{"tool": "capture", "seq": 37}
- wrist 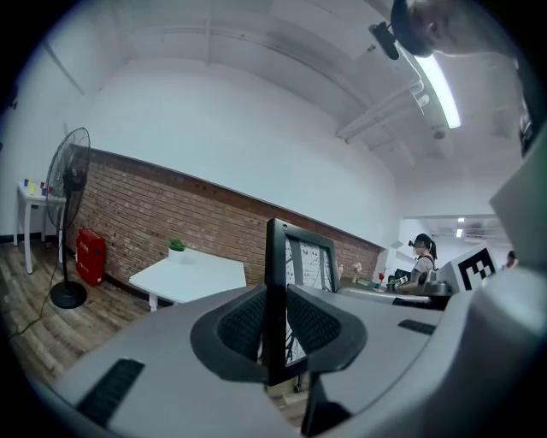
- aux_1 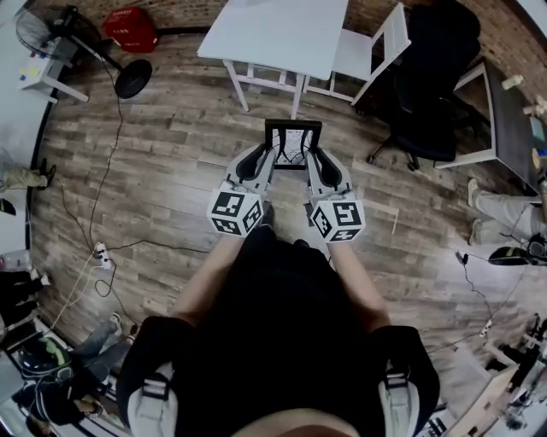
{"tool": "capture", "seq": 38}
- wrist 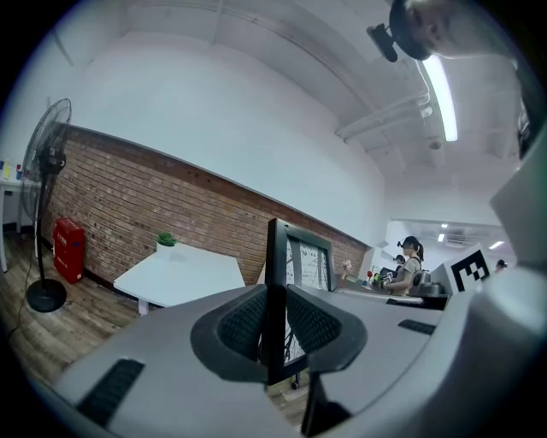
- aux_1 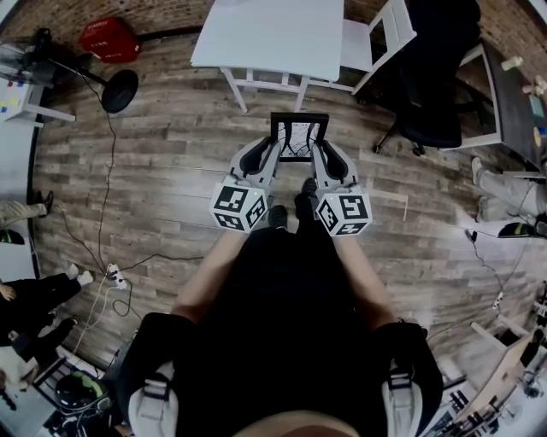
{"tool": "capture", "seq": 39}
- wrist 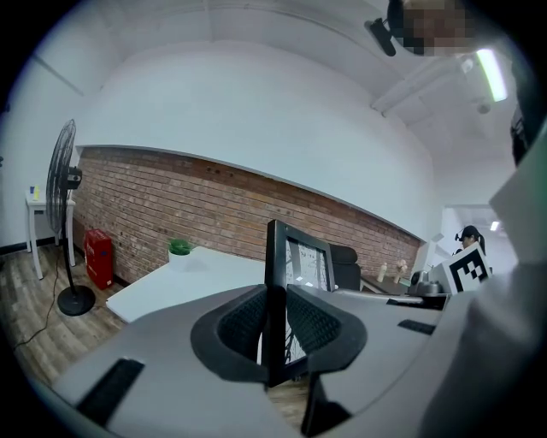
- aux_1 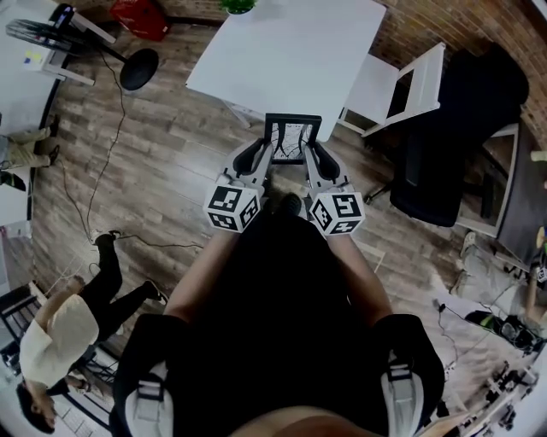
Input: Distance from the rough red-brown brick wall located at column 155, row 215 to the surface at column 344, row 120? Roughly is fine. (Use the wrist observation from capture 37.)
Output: About 2.8 meters
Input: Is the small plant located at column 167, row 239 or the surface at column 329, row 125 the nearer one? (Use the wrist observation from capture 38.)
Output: The small plant located at column 167, row 239
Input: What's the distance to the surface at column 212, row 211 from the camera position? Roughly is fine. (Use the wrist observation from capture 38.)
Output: About 1.1 meters
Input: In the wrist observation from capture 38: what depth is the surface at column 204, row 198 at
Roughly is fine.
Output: About 1.1 meters
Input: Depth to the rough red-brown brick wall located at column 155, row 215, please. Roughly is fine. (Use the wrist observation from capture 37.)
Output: About 1.0 meters
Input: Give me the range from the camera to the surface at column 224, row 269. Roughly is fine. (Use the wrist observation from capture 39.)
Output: About 0.7 meters
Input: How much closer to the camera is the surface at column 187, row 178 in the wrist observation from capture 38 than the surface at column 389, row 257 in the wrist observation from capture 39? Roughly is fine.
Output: 0.4 meters
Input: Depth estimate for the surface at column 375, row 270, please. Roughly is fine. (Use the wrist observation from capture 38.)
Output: About 2.3 meters
